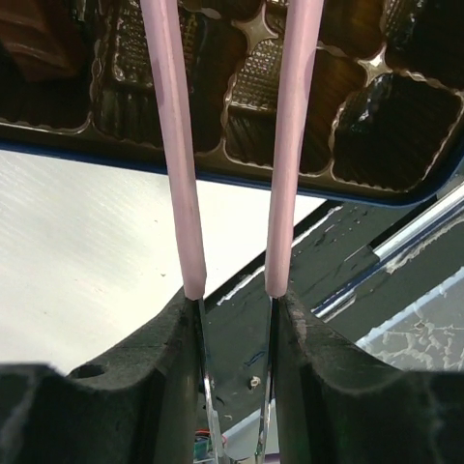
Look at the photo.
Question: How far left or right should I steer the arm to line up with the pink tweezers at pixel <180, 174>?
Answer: Maybe 0.013 m left.

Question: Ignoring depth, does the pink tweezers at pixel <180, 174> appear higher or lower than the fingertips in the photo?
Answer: The pink tweezers at pixel <180, 174> is higher in the photo.

